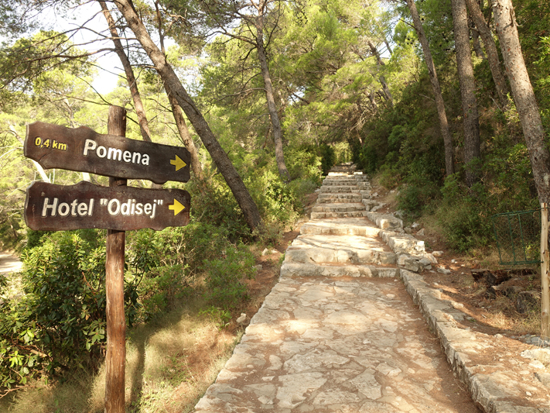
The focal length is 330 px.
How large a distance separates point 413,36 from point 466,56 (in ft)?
26.1

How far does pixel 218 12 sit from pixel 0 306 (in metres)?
8.64

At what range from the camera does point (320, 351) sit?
3.39 meters

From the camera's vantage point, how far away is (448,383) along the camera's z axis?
284 centimetres

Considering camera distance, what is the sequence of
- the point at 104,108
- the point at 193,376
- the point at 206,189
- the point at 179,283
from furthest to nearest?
1. the point at 104,108
2. the point at 206,189
3. the point at 179,283
4. the point at 193,376

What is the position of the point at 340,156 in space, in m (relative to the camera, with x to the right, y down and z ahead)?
(6.26, -4.80, 31.71)

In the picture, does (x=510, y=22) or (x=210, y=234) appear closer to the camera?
(x=510, y=22)

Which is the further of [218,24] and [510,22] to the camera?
[218,24]

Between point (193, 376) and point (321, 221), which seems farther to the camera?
point (321, 221)

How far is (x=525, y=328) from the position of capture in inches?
137

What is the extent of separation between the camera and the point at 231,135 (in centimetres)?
1989

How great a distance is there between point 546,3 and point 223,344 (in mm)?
8254

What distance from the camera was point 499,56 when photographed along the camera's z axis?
25.0 feet

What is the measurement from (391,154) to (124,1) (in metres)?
10.7

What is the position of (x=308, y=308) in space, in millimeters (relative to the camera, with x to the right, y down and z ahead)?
(446, 1367, 4475)

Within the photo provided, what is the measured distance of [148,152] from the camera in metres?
2.64

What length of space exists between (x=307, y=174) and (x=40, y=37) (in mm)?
11780

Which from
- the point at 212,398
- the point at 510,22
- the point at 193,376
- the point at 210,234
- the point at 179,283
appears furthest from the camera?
the point at 210,234

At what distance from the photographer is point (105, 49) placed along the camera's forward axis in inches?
281

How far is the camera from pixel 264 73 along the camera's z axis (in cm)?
1267

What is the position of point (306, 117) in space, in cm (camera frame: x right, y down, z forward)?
(158, -447, 1666)

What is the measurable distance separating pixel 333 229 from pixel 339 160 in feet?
78.9

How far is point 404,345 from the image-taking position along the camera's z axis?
3513mm
